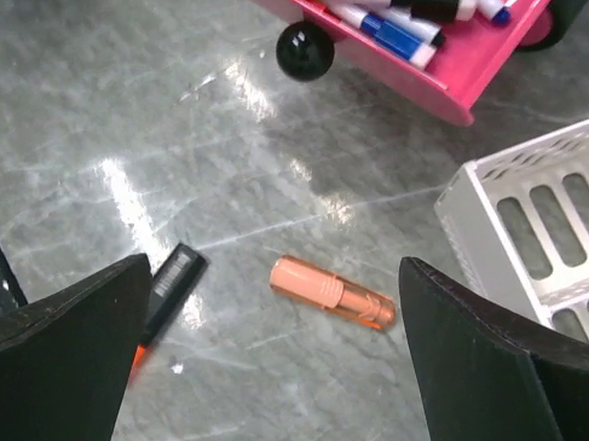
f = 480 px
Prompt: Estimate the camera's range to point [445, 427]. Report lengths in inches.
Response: 4.2

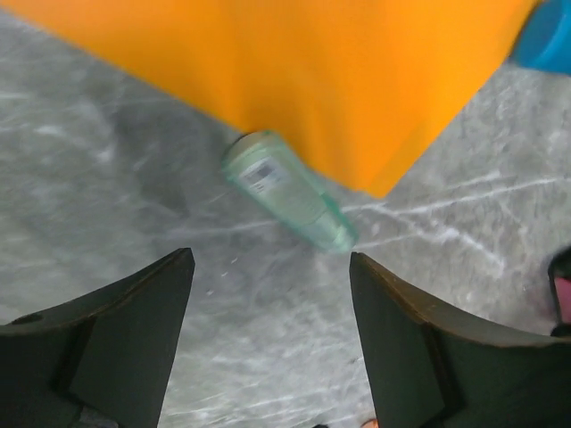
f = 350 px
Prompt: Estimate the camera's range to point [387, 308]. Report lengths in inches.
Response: 3.7

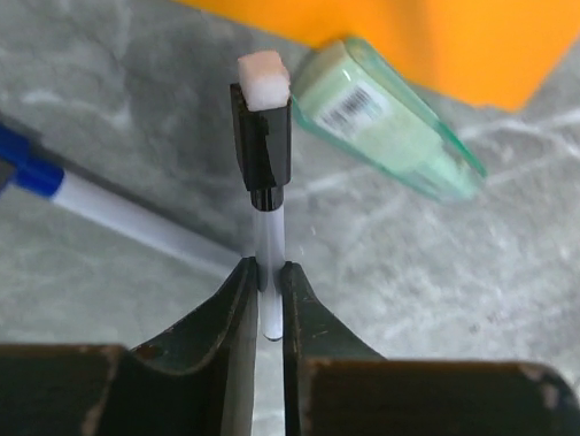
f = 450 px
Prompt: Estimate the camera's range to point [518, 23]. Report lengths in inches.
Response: 5.1

